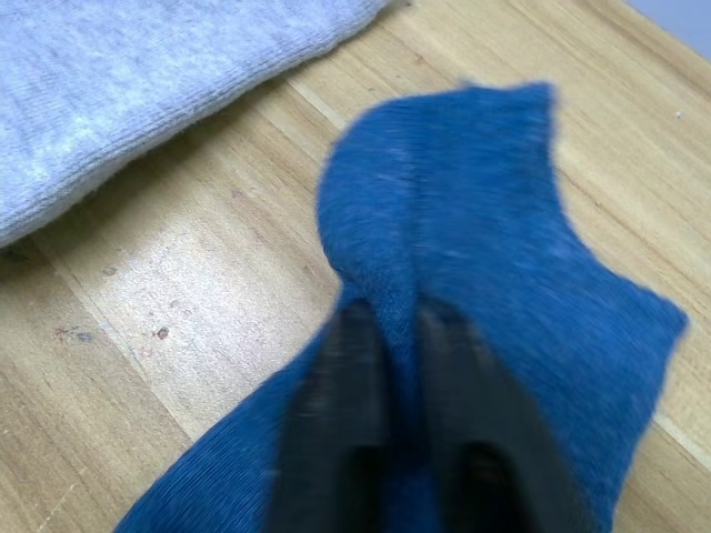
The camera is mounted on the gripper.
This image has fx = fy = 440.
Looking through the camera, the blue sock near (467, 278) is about 10.5 centimeters away.
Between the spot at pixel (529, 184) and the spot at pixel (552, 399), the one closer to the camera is the spot at pixel (552, 399).
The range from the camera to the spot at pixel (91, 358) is 11.0 centimeters.
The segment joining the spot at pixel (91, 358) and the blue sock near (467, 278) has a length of 9.7 centimeters.
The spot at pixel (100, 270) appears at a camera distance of 11.6 centimeters.
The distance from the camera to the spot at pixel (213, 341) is 11.1 centimeters.
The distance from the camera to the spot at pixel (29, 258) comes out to 11.3 centimeters.
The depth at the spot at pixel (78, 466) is 10.3 centimeters.
